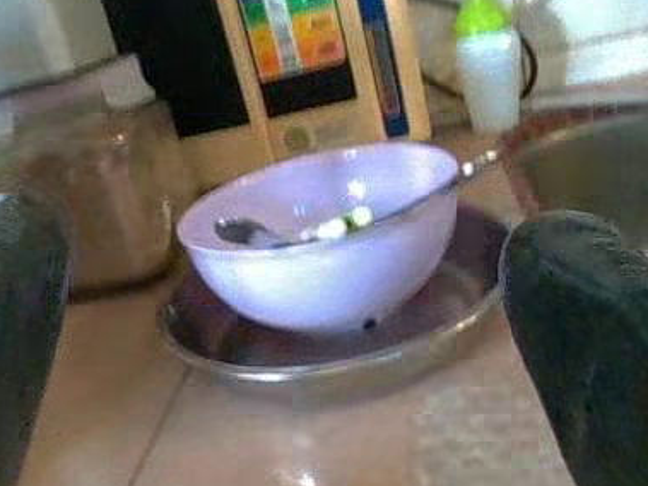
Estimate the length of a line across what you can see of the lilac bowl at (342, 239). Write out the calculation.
Real size ≈ 12.4 cm
Edges: (197, 268), (455, 217)
Apparent size = sqrt((455 - 197)^2 + (268 - 217)^2) = 263 px
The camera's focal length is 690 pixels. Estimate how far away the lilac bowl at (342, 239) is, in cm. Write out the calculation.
Distance from the camera = focal length * real size / apparent size = 690 * 12.4 / 263 = 32.5 cm
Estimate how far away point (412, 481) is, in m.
0.25
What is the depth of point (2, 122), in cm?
43.0
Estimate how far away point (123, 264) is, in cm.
45.7
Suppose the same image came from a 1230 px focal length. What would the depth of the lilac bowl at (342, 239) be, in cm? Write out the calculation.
Distance from the camera = focal length * real size / apparent size = 1230 * 12.4 / 263 = 58.0 cm
